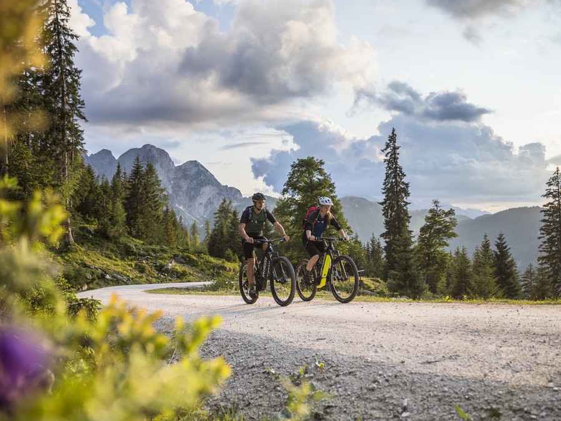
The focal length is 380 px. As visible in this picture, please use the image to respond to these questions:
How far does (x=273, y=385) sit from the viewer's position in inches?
170

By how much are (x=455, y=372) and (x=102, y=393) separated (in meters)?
3.73

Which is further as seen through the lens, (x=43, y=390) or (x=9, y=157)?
(x=9, y=157)

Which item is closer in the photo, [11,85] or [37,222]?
[37,222]

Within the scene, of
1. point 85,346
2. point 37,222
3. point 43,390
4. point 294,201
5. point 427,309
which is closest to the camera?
point 37,222

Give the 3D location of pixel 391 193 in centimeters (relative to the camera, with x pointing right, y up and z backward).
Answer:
(1345, 203, -4538)

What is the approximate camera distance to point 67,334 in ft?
4.39

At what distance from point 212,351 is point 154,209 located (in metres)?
57.1

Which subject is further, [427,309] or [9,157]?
[9,157]

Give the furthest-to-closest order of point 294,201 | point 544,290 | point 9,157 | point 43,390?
point 544,290 → point 294,201 → point 9,157 → point 43,390

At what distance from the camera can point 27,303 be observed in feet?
16.6

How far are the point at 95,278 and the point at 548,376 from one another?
83.5 feet

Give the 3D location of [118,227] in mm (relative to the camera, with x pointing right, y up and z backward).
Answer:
(-13958, -1502, -34420)

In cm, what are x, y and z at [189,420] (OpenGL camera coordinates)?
(-85, -200, -376)

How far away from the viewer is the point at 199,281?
31.3 meters

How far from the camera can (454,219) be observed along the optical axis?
46.4 metres

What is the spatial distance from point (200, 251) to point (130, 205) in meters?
21.6

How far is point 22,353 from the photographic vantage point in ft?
3.33

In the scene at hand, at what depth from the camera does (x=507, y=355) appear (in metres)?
4.09

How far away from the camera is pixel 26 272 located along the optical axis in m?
1.23

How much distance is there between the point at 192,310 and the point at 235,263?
3099 cm

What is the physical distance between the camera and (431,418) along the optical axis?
3.20m

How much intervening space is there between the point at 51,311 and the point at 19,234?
4.40 metres
